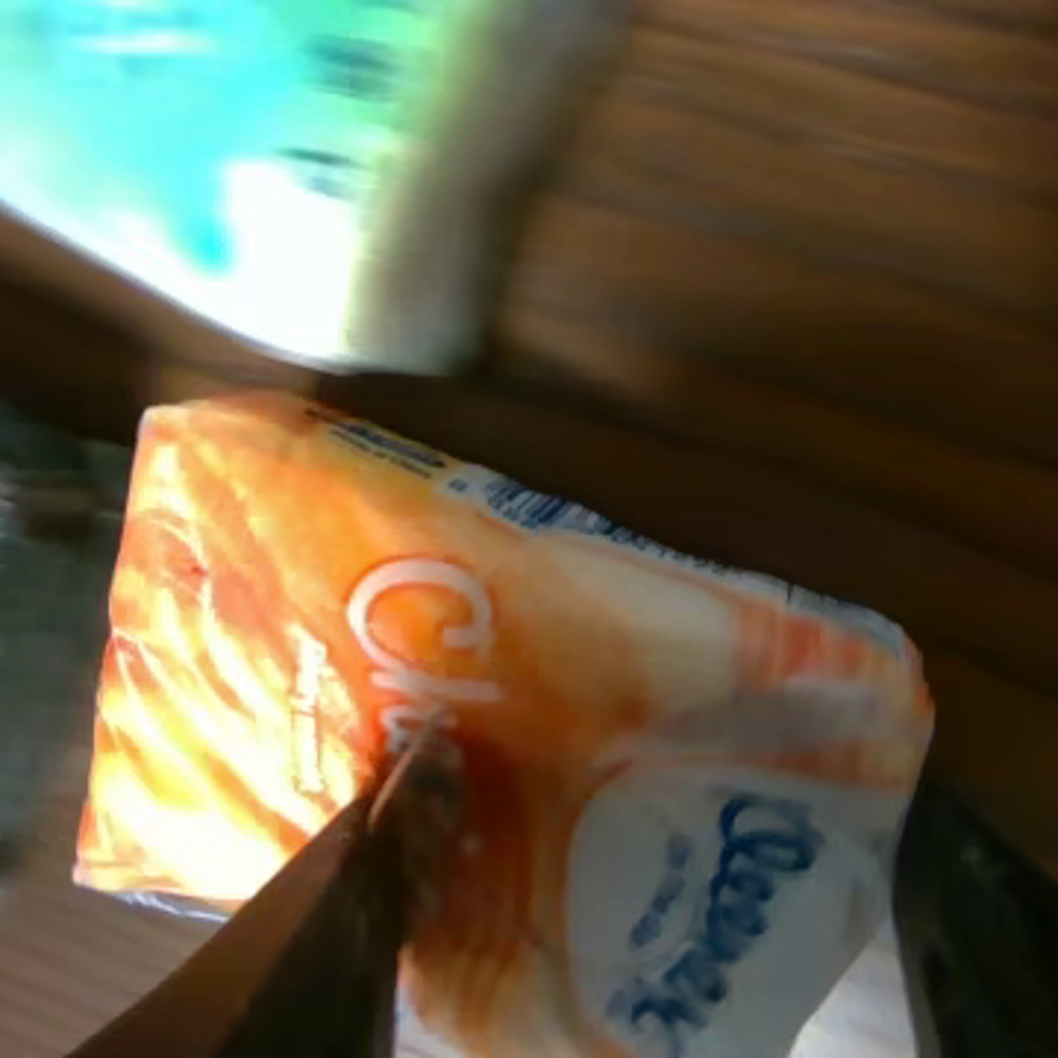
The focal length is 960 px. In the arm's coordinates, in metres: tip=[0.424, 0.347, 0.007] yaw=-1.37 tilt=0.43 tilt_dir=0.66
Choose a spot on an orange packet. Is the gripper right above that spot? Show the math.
Orange packet: pixel (486, 768)
Where the gripper would land: (621, 874)
Gap right in the picture ≈ -0.011 m
Gap up in the picture ≈ 0.013 m
Picture right, in the arm's axes = (cos(yaw), sin(yaw)) = (cos(-1.37), sin(-1.37)) = (0.199, -0.980)
Picture up, in the arm's axes = (-sin(yaw), cos(yaw)) = (0.980, 0.199)
Move = gap right · picture right + gap up · picture up = -0.011 · (0.199, -0.980) + 0.013 · (0.980, 0.199) = (0.011, 0.013) m
Target = tip + move = (0.424, 0.347) + (0.011, 0.013) = (0.435, 0.360) m
Length of the move = √(0.011² + 0.013²) = 0.017 m
Lined up (within 0.02 m)? 0.017 < 0.02, so yes
